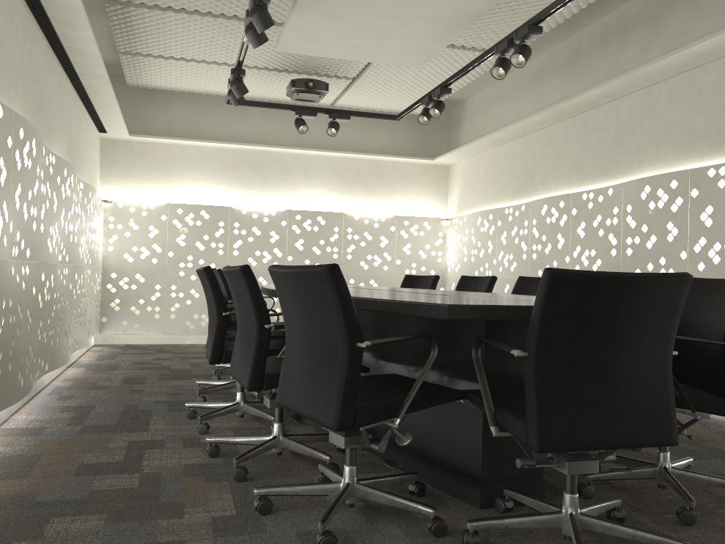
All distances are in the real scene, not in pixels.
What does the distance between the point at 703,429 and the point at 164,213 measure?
5.03 metres

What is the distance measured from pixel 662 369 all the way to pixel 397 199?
223 inches

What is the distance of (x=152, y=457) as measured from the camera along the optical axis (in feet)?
8.29

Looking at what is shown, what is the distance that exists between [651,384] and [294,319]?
39.1 inches

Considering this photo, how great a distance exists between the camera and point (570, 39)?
514 cm

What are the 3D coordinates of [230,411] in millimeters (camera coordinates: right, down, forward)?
(-627, 664, 3093)

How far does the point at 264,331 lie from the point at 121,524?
755 millimetres

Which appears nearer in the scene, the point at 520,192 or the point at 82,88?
the point at 82,88

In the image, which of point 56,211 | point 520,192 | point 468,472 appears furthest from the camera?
point 520,192

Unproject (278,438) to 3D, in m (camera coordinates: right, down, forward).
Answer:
(-0.32, 0.64, 2.50)

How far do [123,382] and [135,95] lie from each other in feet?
11.2

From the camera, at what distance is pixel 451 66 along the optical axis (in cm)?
537

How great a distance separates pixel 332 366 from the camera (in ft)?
5.85

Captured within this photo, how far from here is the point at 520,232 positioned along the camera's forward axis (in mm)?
5692

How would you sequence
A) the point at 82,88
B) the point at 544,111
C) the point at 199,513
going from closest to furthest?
the point at 199,513 → the point at 82,88 → the point at 544,111

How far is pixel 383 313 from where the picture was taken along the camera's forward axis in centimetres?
260

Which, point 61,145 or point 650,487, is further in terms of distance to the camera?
point 61,145

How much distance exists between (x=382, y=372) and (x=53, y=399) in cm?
207

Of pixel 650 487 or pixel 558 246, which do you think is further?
pixel 558 246

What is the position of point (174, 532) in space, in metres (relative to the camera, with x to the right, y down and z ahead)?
(-0.52, 0.72, 1.80)

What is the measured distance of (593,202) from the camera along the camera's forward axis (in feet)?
15.5

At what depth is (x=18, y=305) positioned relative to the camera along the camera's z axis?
3286mm

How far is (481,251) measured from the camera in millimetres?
6543
